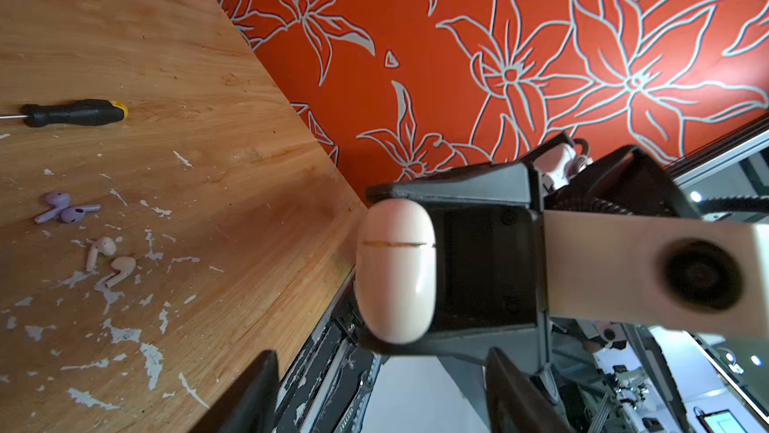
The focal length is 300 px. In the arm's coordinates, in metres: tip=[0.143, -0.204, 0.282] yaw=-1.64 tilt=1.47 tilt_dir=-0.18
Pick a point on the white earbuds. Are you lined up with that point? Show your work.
White earbuds: at (124, 266)
Where the gripper would land if lowered vertically: (376, 366)
Offset right in the picture ≈ -0.072 m
Offset up in the picture ≈ 0.153 m
Picture right, in the arm's axes = (cos(yaw), sin(yaw)) = (cos(-1.64), sin(-1.64)) = (-0.069, -0.998)
Picture up, in the arm's axes = (-sin(yaw), cos(yaw)) = (0.998, -0.069)
Move = offset right * picture right + offset up * picture up = -0.072 * (-0.069, -0.998) + 0.153 * (0.998, -0.069) = (0.158, 0.061) m
New position = tip + move = (0.143, -0.204) + (0.158, 0.061) = (0.301, -0.143) m
Length of the move = sqrt(0.158^2 + 0.061^2) = 0.169 m
Lined up (within 0.02 m)? 0.169 >= 0.02, so no
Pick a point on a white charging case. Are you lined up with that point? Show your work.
White charging case: at (395, 268)
Where the gripper would land if lowered vertically: (376, 366)
Offset right in the picture ≈ -0.018 m (as if seen from straight overhead; perspective puts the point's pixel right of the landing spot)
Offset up in the picture ≈ 0.012 m
Picture right, in the arm's axes = (cos(yaw), sin(yaw)) = (cos(-1.64), sin(-1.64)) = (-0.069, -0.998)
Picture up, in the arm's axes = (-sin(yaw), cos(yaw)) = (0.998, -0.069)
Move = offset right * picture right + offset up * picture up = -0.018 * (-0.069, -0.998) + 0.012 * (0.998, -0.069) = (0.013, 0.017) m
New position = tip + move = (0.143, -0.204) + (0.013, 0.017) = (0.156, -0.187) m
Length of the move = sqrt(0.013^2 + 0.017^2) = 0.021 m
Lined up (within 0.02 m)? 0.021 >= 0.02, so no
